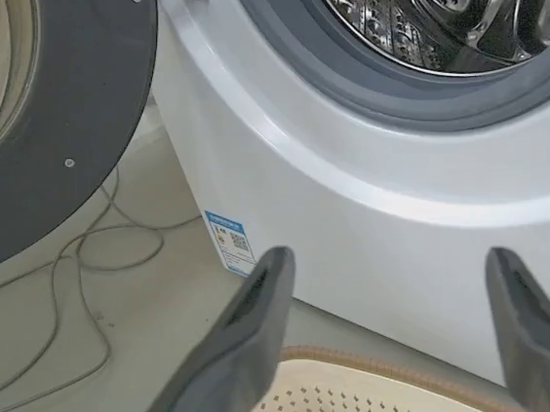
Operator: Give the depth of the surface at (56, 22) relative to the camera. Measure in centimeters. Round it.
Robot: 42
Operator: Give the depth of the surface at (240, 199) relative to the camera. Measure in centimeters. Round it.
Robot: 59
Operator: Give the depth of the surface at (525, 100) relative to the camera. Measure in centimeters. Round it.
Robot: 31
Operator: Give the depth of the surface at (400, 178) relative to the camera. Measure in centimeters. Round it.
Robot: 42
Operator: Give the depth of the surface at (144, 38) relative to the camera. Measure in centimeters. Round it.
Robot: 46
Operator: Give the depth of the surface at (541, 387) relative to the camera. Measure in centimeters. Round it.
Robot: 7
